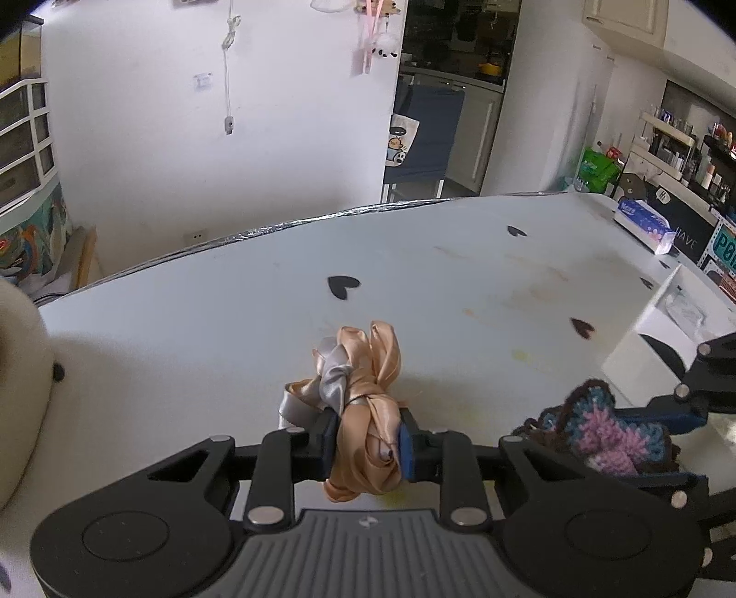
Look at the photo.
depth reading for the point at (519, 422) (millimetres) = 202
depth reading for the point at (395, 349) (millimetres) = 169
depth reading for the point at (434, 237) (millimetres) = 353
